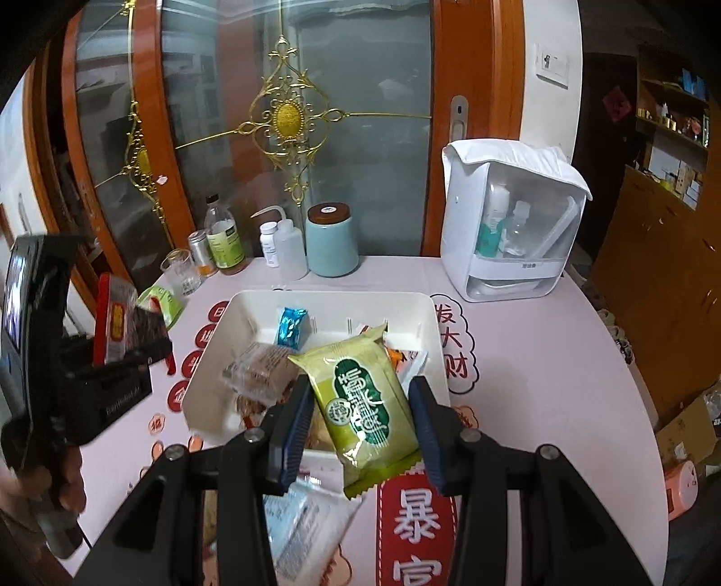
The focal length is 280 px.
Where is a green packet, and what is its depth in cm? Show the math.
Pixel: (365, 401)
Opposite edges: (325, 425), (406, 396)
Size in pixels = √((406 - 325)² + (425 - 396)²) = 86 px
True size ≈ 3.5 cm
Distance = focal length · true size / size in pixels = 280 · 3.5 / 86 = 11.4 cm
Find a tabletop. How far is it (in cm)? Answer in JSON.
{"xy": [541, 361], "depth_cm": 39.2}
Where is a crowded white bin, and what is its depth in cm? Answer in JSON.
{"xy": [433, 334], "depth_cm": 36.1}
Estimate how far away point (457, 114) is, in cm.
41.6
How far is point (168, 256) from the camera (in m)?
0.546
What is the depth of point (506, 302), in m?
0.502
